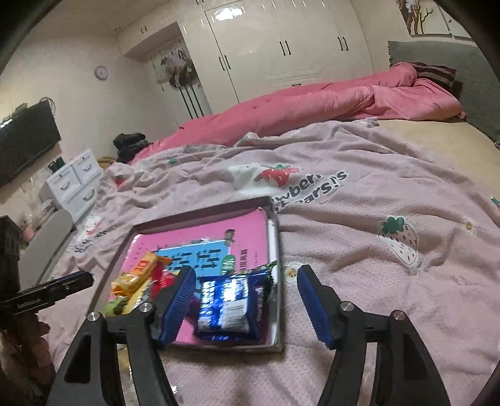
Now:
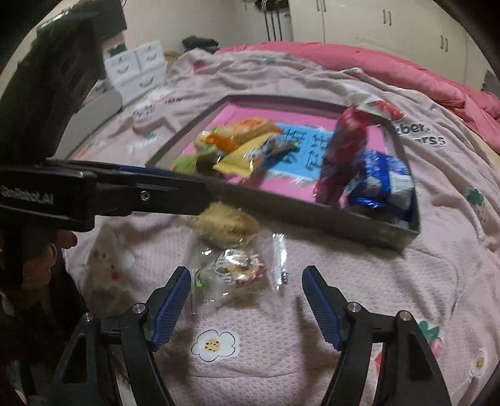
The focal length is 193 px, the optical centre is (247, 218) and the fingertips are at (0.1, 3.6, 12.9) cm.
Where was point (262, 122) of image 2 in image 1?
[150, 261]
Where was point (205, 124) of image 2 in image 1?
[120, 264]
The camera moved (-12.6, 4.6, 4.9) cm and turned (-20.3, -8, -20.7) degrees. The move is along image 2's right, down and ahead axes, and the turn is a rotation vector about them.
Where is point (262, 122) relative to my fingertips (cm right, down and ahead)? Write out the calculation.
Same point in image 1: (150, 261)
Lens distortion: too large to triangulate
Estimated depth ~ 22.8 cm
Right of the camera ~ 2.0 cm
Down from the camera ~ -12.5 cm
Offset = (right, down, depth) - fingertips = (2.0, -12.5, 22.8) - (0.1, 3.6, 12.9) = (1.9, -16.1, 9.9) cm
Would the fingertips close on that exact spot? no
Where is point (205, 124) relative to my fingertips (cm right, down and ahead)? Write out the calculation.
Same point in image 1: (120, 264)
Lens distortion: too large to triangulate
Estimated depth ~ 28.4 cm
Right of the camera ~ -7.0 cm
Down from the camera ~ -15.6 cm
Offset = (right, down, depth) - fingertips = (-7.0, -15.6, 28.4) - (0.1, 3.6, 12.9) = (-7.1, -19.2, 15.5) cm
Would the fingertips close on that exact spot? no
